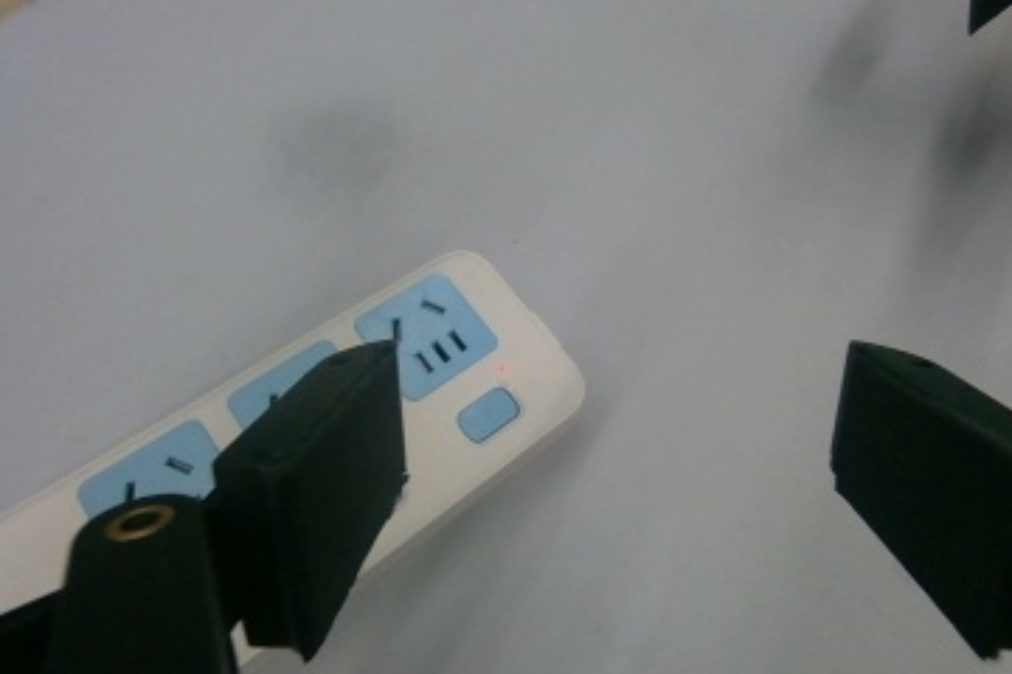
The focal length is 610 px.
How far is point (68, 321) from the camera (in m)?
0.213
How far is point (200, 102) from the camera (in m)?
0.258
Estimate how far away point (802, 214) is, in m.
0.272
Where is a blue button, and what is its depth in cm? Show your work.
Pixel: (493, 411)
Edge pixels: (466, 430), (512, 398)
Span in the image = √((512 − 466)² + (430 − 398)²) = 56 px
Real span ≈ 1.7 cm
Depth = focal length × real span ÷ span in the image = 610 × 1.7 ÷ 56 = 18.5 cm
